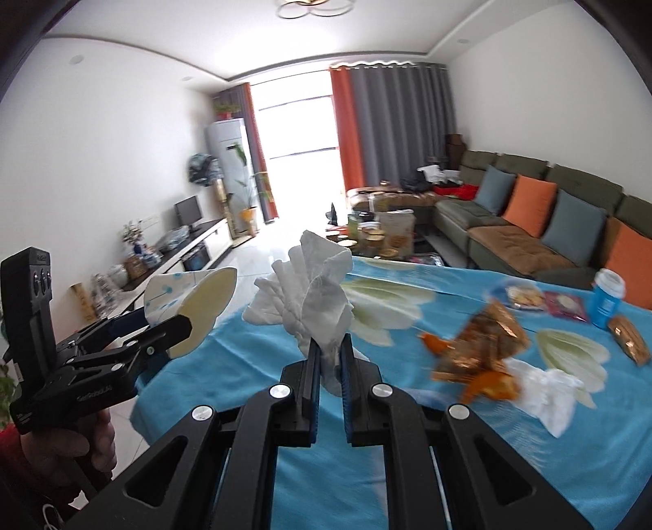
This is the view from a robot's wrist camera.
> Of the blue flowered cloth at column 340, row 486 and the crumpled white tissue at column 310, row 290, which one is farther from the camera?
blue flowered cloth
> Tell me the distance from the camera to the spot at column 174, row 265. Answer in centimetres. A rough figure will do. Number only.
185
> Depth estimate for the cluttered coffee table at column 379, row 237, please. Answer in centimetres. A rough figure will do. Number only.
104
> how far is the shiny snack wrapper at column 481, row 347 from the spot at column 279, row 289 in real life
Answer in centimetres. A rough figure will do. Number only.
18
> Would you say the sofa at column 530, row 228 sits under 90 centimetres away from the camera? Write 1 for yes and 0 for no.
0
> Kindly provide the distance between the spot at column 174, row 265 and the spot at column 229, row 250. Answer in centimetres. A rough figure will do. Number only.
110
